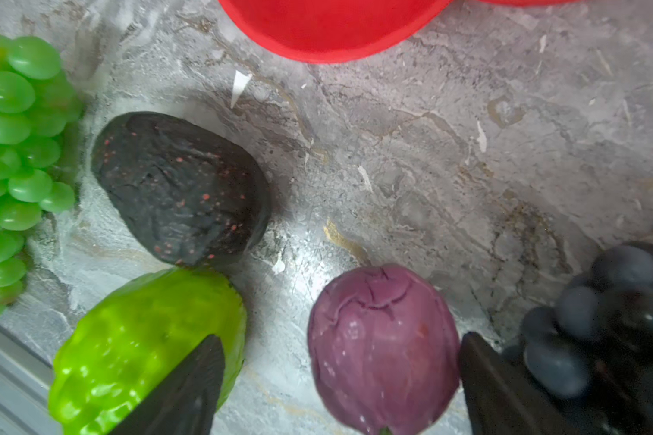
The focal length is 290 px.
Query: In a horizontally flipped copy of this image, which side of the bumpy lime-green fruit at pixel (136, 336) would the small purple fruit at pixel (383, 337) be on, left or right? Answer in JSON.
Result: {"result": "left"}
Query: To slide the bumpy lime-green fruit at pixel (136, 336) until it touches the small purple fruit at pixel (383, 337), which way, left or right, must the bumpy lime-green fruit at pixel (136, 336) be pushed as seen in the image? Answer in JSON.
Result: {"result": "right"}
